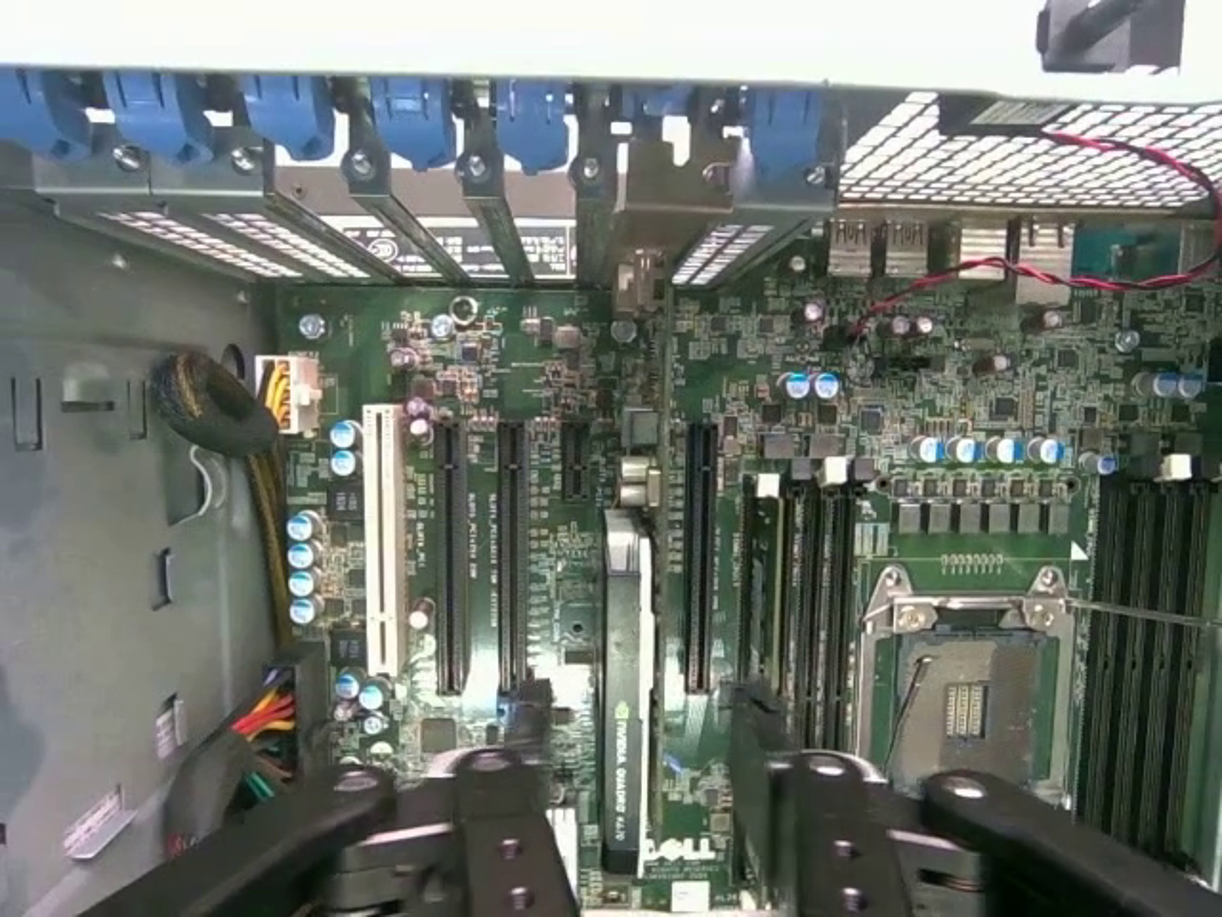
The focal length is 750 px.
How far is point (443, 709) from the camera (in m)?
0.252
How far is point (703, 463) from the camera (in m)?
0.247
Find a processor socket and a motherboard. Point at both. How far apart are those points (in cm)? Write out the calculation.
Processor socket: at (972, 700), depth ≈ 26.0 cm
Motherboard: at (953, 383), depth ≈ 25.1 cm
Gap in the image plane ≈ 11.0 cm
Depth gap = 26.0 − 25.1 = 0.9 cm
Total distance = √(gap in the image plane² + depth gap²) = √(11.0² + 0.9²) = 11.0 cm
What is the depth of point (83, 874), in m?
0.158
